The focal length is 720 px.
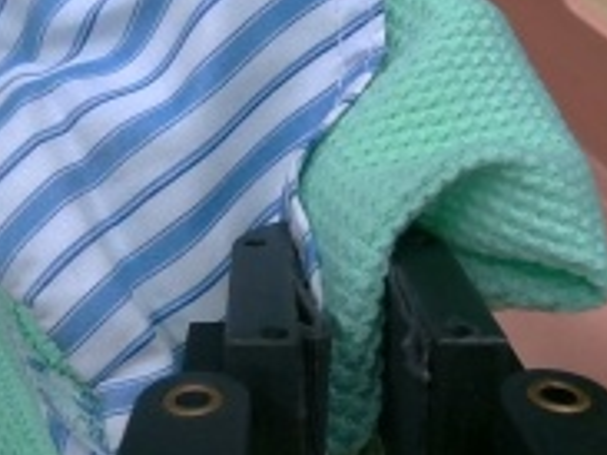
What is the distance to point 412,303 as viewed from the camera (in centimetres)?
8.0

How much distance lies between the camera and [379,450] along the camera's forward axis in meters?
0.09

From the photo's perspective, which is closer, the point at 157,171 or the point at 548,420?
the point at 548,420

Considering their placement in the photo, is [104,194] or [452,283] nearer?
[452,283]

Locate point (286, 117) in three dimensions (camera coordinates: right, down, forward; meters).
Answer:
(-0.002, -0.015, 0.097)

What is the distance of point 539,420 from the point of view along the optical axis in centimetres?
6.4

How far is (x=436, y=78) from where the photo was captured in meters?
0.09

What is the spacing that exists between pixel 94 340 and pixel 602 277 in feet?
0.23

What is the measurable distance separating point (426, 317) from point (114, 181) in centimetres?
5.1

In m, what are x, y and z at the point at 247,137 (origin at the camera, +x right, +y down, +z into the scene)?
(-0.008, -0.012, 0.099)

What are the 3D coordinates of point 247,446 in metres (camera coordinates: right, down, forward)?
(-0.005, 0.018, 0.060)

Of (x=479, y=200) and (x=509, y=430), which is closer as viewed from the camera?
(x=509, y=430)

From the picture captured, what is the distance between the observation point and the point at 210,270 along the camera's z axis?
0.10m

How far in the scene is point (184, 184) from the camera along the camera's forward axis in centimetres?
10.1

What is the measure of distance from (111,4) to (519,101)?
5.9cm

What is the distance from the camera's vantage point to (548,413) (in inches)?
2.56

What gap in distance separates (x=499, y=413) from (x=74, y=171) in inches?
2.68

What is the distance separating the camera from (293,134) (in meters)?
0.10

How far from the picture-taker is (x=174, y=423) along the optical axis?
0.06 metres
